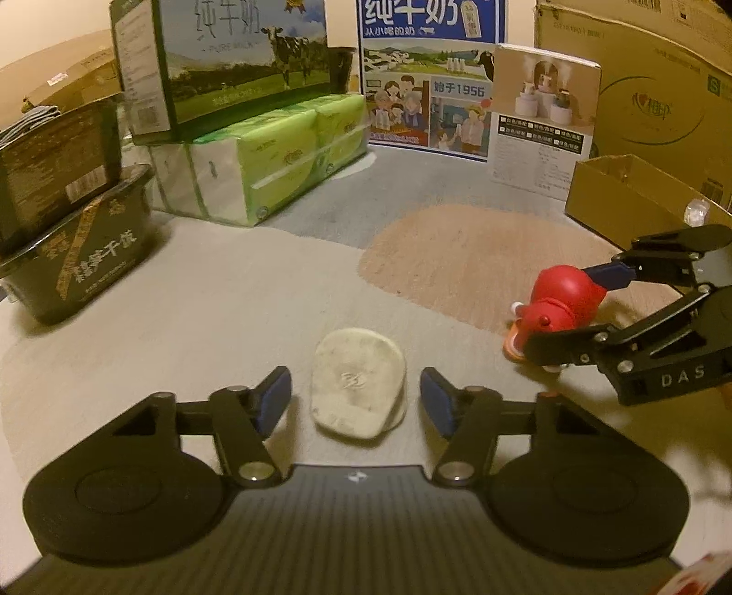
Going straight from the cream wall plug at (357, 389) to the grey bedding at (183, 330) covers 14.2cm.
Between the cream wall plug at (357, 389) and the spot at (601, 239), the object deeper in the scene is the spot at (601, 239).
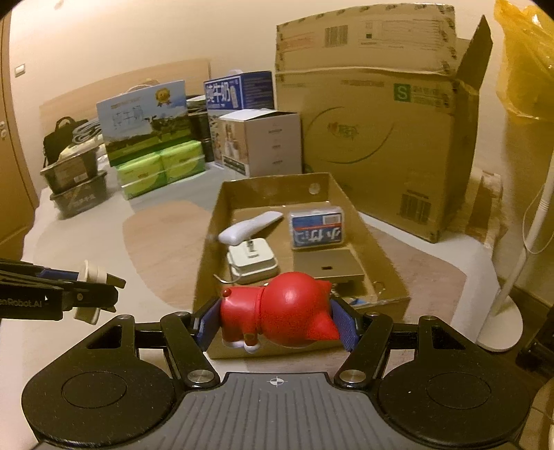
Going straight from the white box at (263, 141) to the white charger at (253, 261) covers 25.4cm.
Between the brown card at (327, 267) and the white box at (263, 141), the object deeper in the scene is the white box.
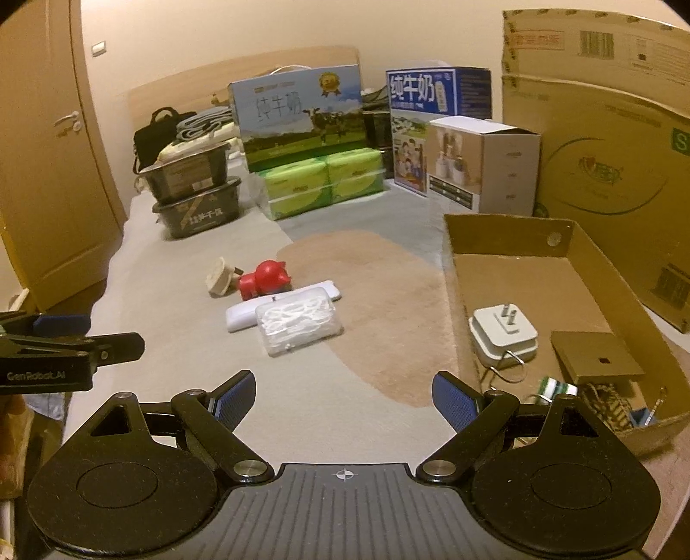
Going straight from the small brown square card at (597, 358) to the spot at (178, 223) covers 72.6cm.
Between the spot at (151, 326) and the white plug adapter at (503, 334), the object deeper in the scene is the spot at (151, 326).
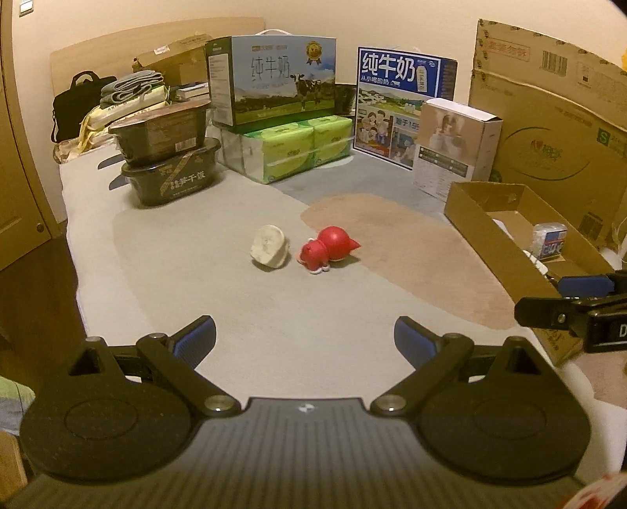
Going straight from the shallow cardboard box at (490, 231) to the blue carton at (404, 106) covers 36.1cm.
Between the blue carton at (404, 106) and the small blue-and-white pack at (549, 241), the object deeper in the scene is the blue carton.
